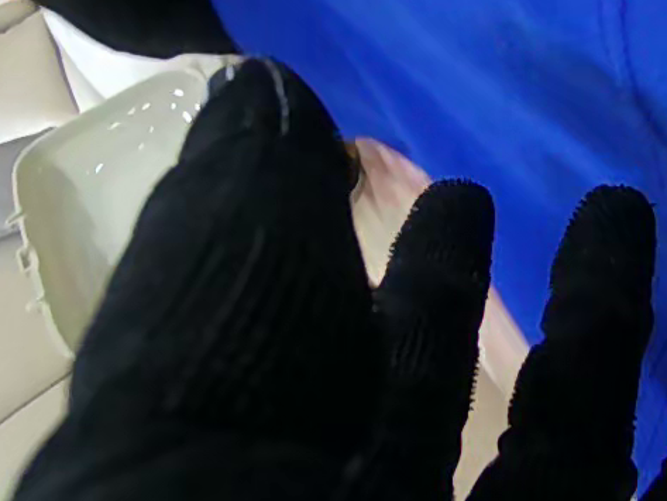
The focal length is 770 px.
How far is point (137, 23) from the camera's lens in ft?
1.102

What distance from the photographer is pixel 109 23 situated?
1.097 feet

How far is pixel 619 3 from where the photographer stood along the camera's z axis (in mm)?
127

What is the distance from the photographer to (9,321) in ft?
2.247

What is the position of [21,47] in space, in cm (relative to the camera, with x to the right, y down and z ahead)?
(-35.7, -24.0, 95.4)

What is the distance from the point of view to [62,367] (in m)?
0.647

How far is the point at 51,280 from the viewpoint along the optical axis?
0.689m

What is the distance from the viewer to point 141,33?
0.340 metres

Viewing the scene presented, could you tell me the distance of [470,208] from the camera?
139mm

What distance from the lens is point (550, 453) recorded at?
0.115m

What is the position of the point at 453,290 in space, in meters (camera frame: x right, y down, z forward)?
(0.021, 0.007, 0.130)

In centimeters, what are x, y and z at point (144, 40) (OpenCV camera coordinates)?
(-8.0, -9.2, 34.4)

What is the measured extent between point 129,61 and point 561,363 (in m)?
0.812
